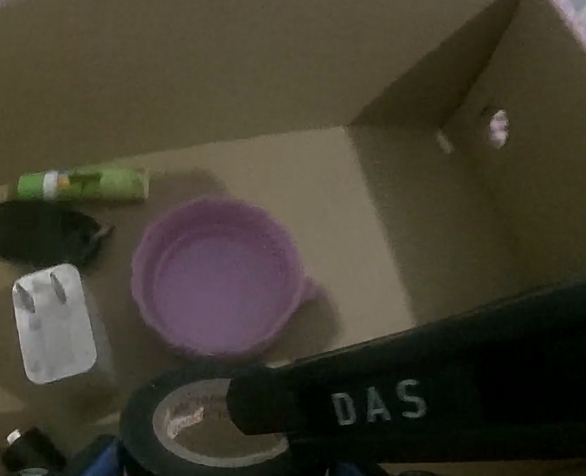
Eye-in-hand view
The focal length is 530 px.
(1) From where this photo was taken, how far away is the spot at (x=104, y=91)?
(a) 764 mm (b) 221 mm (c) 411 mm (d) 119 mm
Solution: (b) 221 mm
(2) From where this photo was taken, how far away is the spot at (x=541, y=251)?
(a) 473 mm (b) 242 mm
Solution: (b) 242 mm
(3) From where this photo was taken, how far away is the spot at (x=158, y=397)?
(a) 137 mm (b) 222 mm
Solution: (a) 137 mm
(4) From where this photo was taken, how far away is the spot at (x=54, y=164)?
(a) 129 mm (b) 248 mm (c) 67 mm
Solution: (b) 248 mm
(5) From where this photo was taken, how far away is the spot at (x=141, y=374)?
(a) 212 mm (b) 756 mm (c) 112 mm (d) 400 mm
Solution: (a) 212 mm
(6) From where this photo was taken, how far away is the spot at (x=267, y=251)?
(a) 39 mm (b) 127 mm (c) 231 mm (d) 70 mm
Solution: (c) 231 mm
